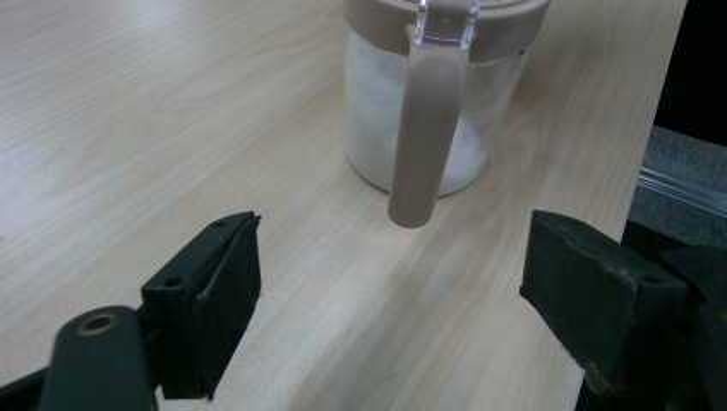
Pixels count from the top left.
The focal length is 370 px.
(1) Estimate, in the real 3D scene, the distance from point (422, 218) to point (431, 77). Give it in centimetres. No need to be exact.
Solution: approximately 6 centimeters
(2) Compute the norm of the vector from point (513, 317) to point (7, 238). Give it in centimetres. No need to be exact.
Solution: approximately 22 centimeters
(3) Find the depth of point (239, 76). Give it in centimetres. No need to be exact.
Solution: approximately 25 centimeters
